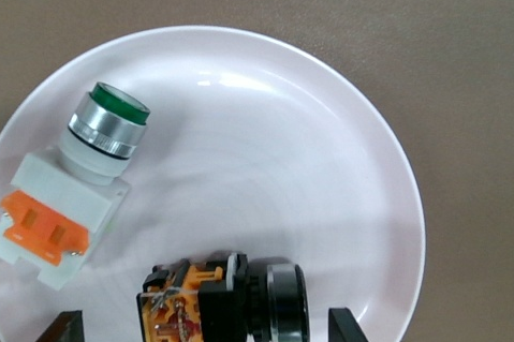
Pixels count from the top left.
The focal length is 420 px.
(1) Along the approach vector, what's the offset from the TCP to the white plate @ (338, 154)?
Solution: It's 1.6cm.
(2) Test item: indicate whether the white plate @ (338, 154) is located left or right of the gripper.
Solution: Should be right.
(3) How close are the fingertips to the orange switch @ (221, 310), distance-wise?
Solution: Close to 0.7cm.
